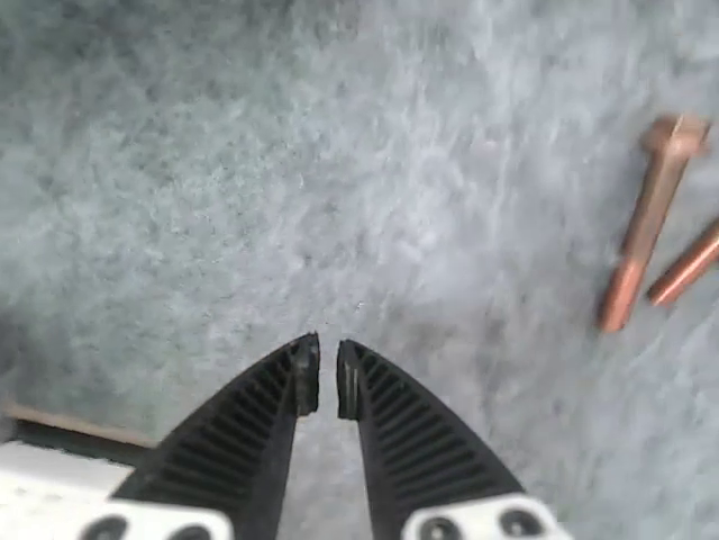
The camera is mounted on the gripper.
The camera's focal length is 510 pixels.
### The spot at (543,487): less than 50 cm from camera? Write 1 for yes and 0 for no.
1

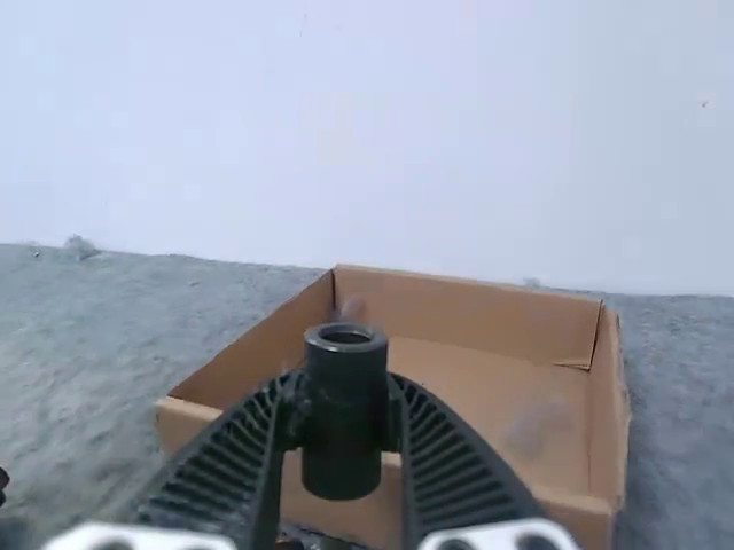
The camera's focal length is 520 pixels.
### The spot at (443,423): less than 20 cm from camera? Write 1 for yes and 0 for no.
1

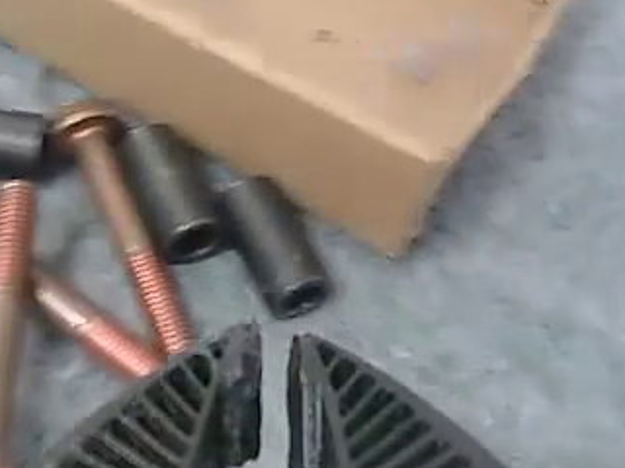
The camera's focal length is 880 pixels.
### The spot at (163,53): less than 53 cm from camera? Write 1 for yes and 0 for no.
1

